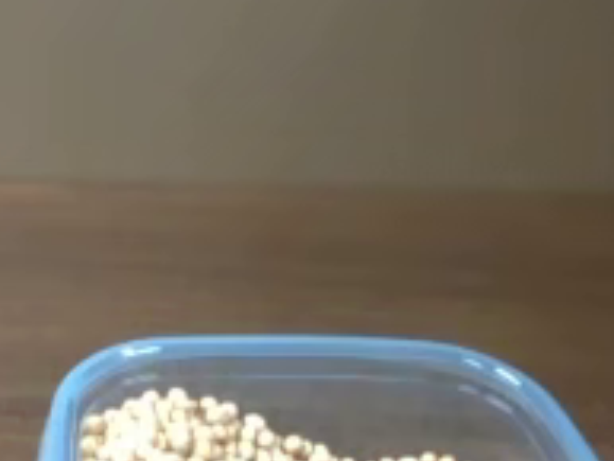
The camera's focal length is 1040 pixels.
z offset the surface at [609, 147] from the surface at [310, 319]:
17.9 cm
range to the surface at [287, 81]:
62.5 cm
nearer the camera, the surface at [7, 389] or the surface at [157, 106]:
the surface at [7, 389]
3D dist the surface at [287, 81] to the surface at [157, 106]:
8.0 cm
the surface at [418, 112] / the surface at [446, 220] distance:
7.1 cm
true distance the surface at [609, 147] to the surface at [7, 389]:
42.6 cm
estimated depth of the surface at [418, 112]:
65.2 cm
